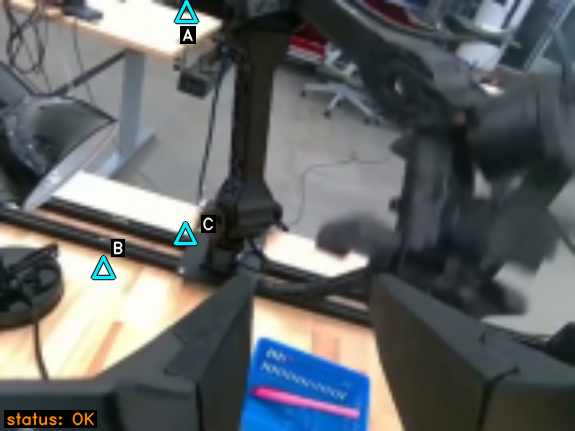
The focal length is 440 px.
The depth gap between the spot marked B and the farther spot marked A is 61 in.
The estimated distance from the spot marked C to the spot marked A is 73 in.
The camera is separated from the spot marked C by 29 in.
